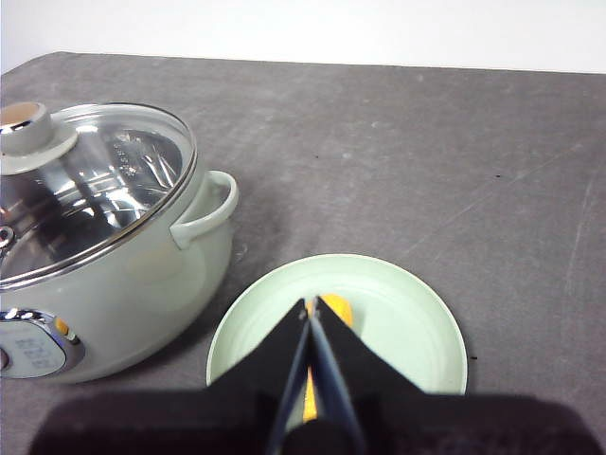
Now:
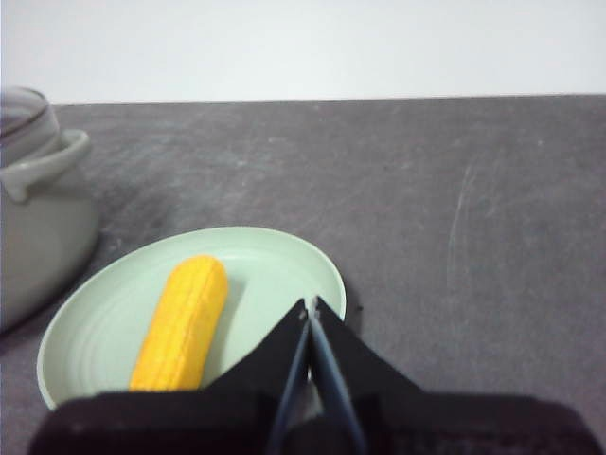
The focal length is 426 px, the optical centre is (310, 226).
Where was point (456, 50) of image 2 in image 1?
[589, 22]
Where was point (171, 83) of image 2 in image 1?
[269, 41]
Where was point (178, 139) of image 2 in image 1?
[281, 117]
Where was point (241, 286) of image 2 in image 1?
[362, 316]
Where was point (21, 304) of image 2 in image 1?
[183, 325]
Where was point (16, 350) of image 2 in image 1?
[179, 358]
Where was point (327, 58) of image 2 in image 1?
[437, 22]
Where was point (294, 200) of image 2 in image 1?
[404, 212]
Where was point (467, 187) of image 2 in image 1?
[587, 213]
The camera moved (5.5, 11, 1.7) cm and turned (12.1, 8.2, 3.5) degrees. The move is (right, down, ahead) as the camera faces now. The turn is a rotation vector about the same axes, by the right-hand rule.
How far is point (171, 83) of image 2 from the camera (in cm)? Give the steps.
Match in image 1: (269, 41)
Lens distortion: small
Corrected for the turn = (269, 41) rotated by (-12.1, -8.2, -3.5) degrees = (203, 142)
Parallax in y = 142 - 83 = 59 px
Pixels from centre = 142 - 226 = -84 px
Depth = (focal length × move down - pixels from centre × move ahead) / parallax = (426 × 11 - (-84) × 1.7) / 59 = (4686 - (-142.8)) / 59 = 4828.8 / 59 = 81.8 cm
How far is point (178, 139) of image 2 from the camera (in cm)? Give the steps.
Match in image 1: (281, 117)
Lens distortion: small
Corrected for the turn = (281, 117) rotated by (-12.1, -8.2, -3.5) degrees = (217, 212)
Parallax in y = 212 - 139 = 73 px
Pixels from centre = 212 - 226 = -14 px
Depth = (focal length × move down - pixels from centre × move ahead) / parallax = (426 × 11 - (-14) × 1.7) / 73 = (4686 - (-23.8)) / 73 = 4709.8 / 73 = 64.5 cm
